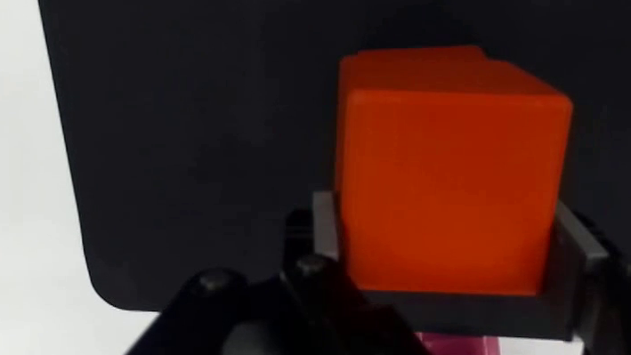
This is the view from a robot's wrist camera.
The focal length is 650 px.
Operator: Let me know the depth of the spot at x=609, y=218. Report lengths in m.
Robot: Depth: 0.30 m.
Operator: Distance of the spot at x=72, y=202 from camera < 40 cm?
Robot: Yes
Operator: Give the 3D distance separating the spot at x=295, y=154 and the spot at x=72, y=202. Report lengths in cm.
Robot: 12 cm
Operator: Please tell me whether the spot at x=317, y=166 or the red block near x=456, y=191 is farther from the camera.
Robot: Farther: the spot at x=317, y=166
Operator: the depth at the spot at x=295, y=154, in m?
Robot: Close to 0.30 m.
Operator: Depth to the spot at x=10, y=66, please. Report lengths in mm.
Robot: Looks like 305 mm.
